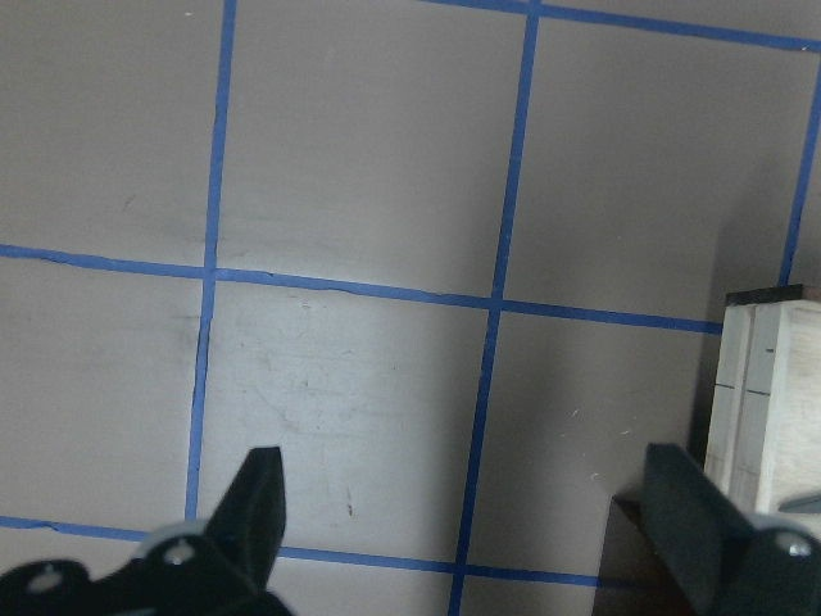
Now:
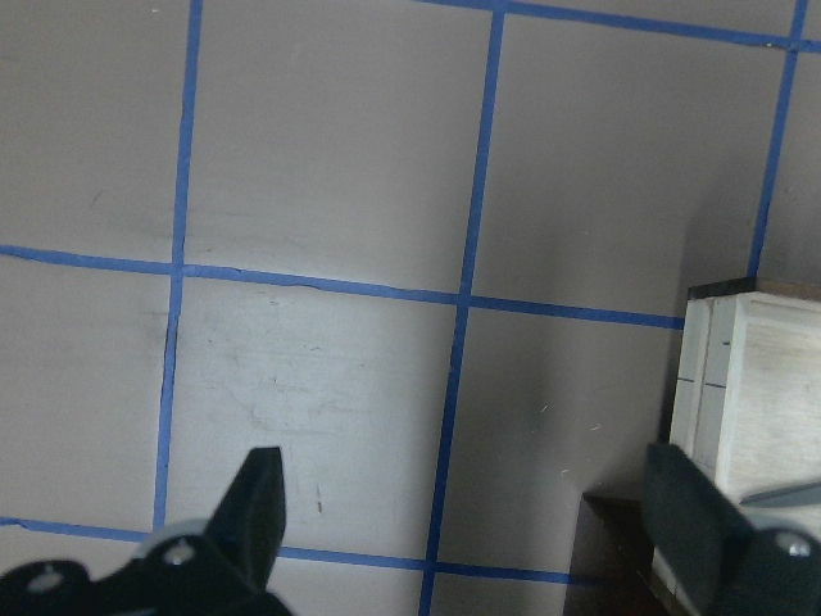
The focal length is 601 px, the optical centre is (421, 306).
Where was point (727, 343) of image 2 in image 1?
[771, 350]
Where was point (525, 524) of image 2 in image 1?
[555, 527]
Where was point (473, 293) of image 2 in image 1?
[505, 297]
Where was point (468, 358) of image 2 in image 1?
[500, 362]
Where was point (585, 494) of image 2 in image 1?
[615, 497]
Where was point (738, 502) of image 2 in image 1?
[776, 508]
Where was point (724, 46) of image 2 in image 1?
[758, 50]
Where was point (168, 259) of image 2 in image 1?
[201, 263]
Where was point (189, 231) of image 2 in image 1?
[221, 235]
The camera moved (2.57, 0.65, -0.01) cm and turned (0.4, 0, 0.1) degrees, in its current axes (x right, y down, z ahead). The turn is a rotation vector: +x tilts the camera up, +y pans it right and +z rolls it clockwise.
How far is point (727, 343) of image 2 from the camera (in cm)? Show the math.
In image 1: (771, 350)
Lens distortion: small
Corrected for the turn = (771, 350) rotated by (-0.4, 0, -0.1) degrees = (771, 354)
Parallax in x = 771 - 727 = 44 px
Pixels from centre = 771 - 421 = 350 px
Depth = (focal length · move right - pixels from centre · move ahead) / parallax = (601 · 2.57 - 350 · (-0.01)) / 44 = (1544.57 - (-3.5)) / 44 = 1548.07 / 44 = 35.2 cm
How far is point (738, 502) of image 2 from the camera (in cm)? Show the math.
In image 1: (776, 508)
Lens distortion: small
Corrected for the turn = (776, 508) rotated by (-0.4, 0, -0.1) degrees = (777, 512)
Parallax in x = 777 - 738 = 39 px
Pixels from centre = 777 - 421 = 356 px
Depth = (focal length · move right - pixels from centre · move ahead) / parallax = (601 · 2.57 - 356 · (-0.01)) / 39 = (1544.57 - (-3.56)) / 39 = 1548.13 / 39 = 39.7 cm
